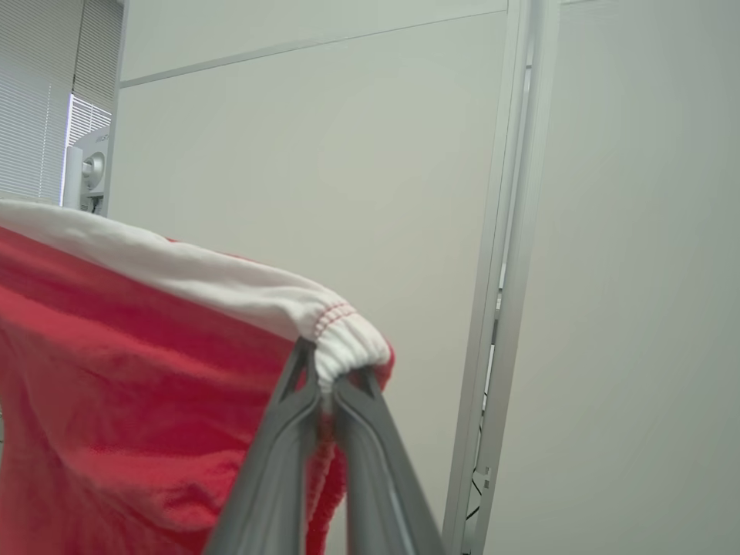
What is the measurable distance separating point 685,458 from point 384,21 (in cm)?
81.4

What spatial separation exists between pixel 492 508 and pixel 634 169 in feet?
1.750

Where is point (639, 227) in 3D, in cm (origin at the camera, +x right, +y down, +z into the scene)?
(35.9, -6.6, 55.5)

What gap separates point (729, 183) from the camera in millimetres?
517

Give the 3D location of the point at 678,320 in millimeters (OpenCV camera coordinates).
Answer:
(414, 59, 550)

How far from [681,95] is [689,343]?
0.327 metres

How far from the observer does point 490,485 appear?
0.602 metres

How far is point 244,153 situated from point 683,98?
0.700 meters

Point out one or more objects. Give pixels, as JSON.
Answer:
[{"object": "garment", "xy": [122, 369]}]

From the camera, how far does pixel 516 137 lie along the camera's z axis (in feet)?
1.948

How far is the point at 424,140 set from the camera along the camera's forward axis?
0.655m

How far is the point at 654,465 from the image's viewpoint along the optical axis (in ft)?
1.754

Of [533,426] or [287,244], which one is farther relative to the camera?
[287,244]

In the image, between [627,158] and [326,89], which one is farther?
[326,89]

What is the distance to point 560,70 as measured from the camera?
61.2 centimetres

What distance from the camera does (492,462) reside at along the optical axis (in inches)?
23.89

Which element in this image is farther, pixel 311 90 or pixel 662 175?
pixel 311 90

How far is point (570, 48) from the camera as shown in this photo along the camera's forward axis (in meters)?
0.609
